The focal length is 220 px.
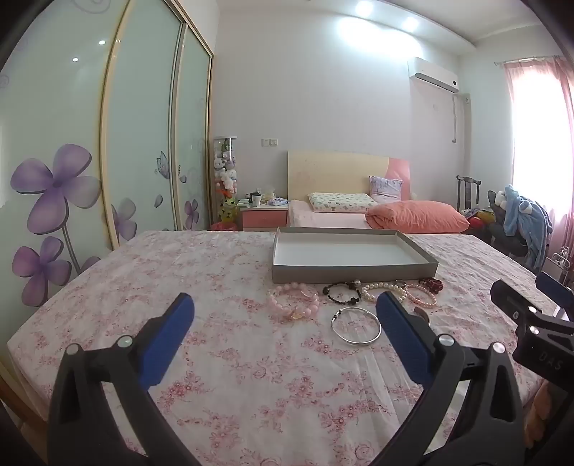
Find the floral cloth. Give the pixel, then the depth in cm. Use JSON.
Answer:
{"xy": [214, 358], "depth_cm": 20.8}

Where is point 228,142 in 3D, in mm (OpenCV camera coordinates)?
(-595, -942, 2074)

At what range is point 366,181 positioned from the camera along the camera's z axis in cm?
234.4

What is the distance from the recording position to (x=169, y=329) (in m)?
0.076

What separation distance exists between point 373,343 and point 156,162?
1530mm

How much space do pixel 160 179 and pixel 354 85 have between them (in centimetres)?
226.1

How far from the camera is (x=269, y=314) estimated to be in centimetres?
29.1

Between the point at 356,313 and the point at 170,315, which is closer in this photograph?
the point at 170,315

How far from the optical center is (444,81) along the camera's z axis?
1836 mm

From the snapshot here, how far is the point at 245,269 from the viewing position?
0.413 metres

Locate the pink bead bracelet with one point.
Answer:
(293,299)

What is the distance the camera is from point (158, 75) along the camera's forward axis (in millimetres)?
1010

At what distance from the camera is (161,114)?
1185 millimetres

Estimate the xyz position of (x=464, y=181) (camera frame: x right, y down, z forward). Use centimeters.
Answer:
(222.5, -64.9, 203.4)

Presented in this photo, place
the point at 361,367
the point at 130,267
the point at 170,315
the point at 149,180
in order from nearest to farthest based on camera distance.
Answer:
1. the point at 170,315
2. the point at 361,367
3. the point at 130,267
4. the point at 149,180

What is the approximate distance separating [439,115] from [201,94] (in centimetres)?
298.6

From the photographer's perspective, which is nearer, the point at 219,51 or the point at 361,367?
the point at 361,367

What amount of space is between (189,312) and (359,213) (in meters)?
2.034

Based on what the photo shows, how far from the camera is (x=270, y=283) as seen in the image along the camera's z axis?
1.213ft
